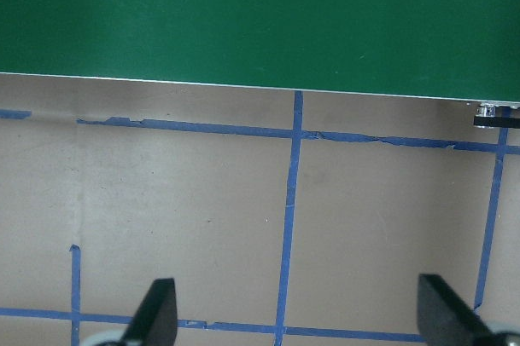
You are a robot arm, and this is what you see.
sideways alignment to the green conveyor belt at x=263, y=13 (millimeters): left 14
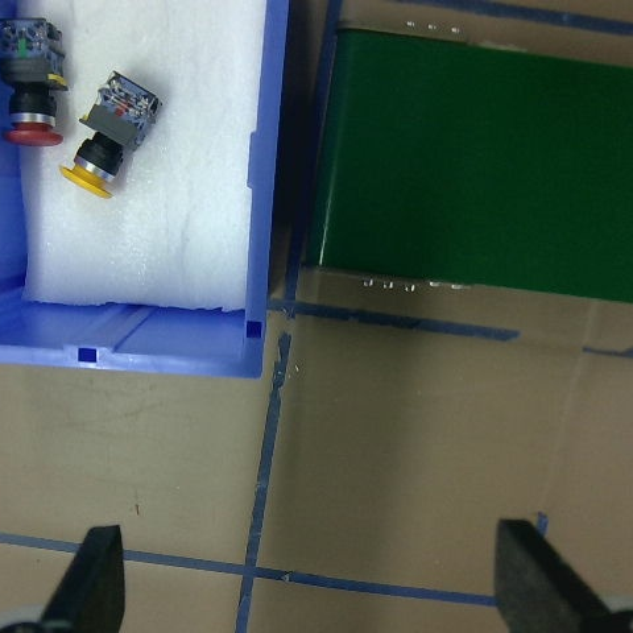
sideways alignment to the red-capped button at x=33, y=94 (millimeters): left 162
